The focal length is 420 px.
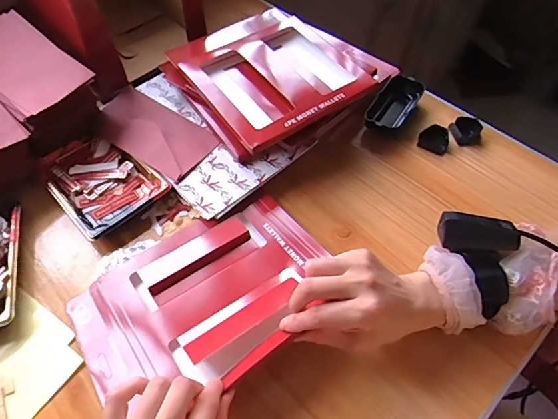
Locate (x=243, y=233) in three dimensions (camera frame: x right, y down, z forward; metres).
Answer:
(-0.041, 0.028, 0.476)

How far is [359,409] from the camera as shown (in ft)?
1.275

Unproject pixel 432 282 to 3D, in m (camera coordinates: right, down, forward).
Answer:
(0.146, 0.070, 0.402)

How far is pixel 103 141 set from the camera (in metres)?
0.572

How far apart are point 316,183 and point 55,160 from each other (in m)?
0.348

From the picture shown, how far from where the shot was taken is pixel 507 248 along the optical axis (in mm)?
402

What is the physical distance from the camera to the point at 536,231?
41.1 cm

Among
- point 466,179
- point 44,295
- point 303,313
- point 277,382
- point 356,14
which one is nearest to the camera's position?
point 303,313

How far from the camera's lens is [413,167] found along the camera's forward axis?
0.559 metres

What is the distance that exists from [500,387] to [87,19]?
2.062 feet

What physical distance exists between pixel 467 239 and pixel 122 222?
0.385 metres

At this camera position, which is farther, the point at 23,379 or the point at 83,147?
the point at 83,147

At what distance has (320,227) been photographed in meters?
0.505

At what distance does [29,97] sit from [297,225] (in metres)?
0.365

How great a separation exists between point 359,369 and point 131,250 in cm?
28.6

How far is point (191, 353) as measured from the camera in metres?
0.372

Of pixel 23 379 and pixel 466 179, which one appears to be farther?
pixel 466 179

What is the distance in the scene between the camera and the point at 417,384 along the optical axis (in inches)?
15.72

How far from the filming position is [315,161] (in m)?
0.561

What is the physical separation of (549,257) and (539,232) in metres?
0.026

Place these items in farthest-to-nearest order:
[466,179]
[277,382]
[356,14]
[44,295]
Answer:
[356,14] > [466,179] > [44,295] > [277,382]

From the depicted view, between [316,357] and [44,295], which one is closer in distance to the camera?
[316,357]

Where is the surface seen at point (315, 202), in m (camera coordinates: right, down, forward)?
(0.046, -0.009, 0.528)
